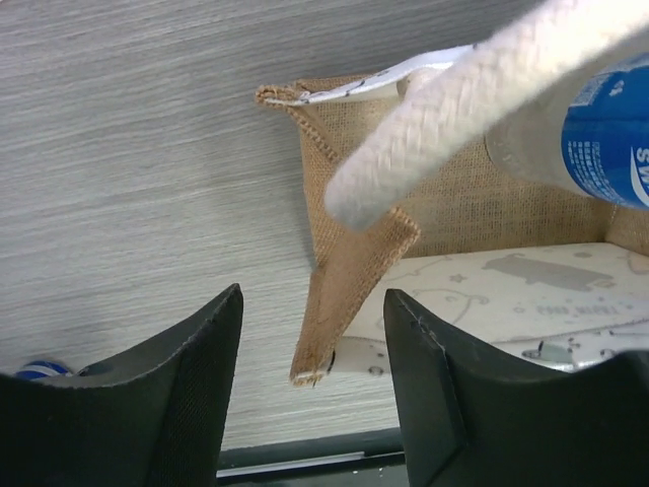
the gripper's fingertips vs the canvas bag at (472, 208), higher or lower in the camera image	lower
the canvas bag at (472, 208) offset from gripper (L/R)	4.2 inches right
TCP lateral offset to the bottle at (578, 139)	4.4 inches right
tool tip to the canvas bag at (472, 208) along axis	4.5 inches
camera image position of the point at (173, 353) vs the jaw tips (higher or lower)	lower
